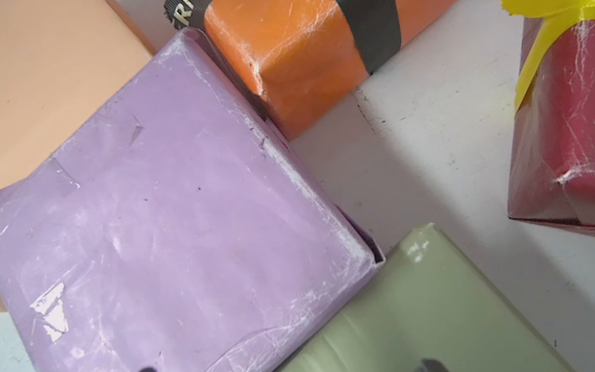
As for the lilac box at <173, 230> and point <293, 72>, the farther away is point <293, 72>.
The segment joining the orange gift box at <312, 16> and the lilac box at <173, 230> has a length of 11.5 cm.
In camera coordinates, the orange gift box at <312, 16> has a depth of 19.6 cm.
